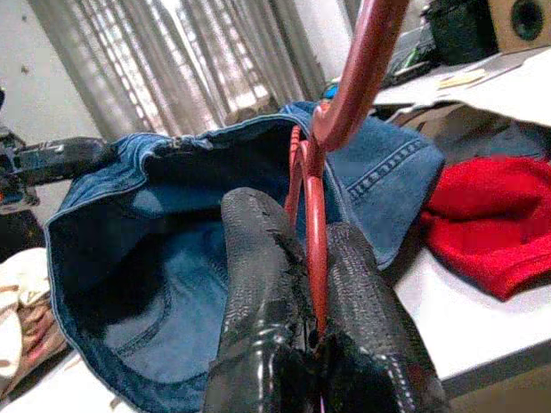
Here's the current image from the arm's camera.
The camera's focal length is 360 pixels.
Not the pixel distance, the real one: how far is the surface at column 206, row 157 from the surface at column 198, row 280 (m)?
0.129
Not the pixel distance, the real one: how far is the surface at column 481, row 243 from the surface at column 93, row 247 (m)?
0.316
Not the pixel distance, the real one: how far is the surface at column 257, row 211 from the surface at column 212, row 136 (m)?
0.171
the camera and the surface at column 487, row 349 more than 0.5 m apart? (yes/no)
No
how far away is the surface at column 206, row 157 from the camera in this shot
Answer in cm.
26.6
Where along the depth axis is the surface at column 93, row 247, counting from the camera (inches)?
12.1
